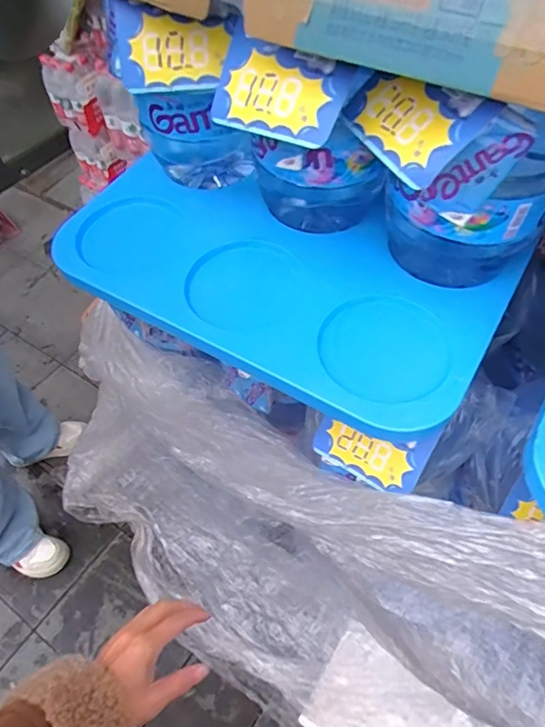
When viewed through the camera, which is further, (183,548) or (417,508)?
(183,548)

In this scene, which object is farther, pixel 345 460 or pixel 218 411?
pixel 218 411

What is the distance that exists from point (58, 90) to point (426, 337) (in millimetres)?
1413

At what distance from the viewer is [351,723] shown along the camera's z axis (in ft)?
3.441

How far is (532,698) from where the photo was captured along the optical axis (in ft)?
2.012

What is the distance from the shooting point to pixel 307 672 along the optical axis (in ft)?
3.630

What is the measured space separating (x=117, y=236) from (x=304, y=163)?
0.315 m

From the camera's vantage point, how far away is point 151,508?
130.7 cm

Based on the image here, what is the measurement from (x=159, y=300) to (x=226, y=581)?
78.5 centimetres

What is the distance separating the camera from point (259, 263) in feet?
2.332

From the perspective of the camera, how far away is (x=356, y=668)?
1098 millimetres

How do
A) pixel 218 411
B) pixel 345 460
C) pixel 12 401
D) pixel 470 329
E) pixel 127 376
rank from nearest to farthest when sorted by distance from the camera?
pixel 470 329, pixel 345 460, pixel 218 411, pixel 127 376, pixel 12 401

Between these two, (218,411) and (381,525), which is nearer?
(381,525)

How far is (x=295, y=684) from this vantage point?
1.085 m

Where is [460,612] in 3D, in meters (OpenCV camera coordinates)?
(0.251, 0.333, 0.667)

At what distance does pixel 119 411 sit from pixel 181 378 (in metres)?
0.307

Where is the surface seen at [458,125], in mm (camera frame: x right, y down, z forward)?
(162, -207, 433)

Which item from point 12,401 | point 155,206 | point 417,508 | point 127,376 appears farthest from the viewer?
point 12,401

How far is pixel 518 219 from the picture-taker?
0.522 m

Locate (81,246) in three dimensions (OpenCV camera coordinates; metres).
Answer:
(-0.266, -0.163, 0.694)

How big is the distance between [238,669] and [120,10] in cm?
121.7

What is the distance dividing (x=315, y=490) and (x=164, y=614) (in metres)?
0.243

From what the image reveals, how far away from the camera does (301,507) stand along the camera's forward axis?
0.629 meters
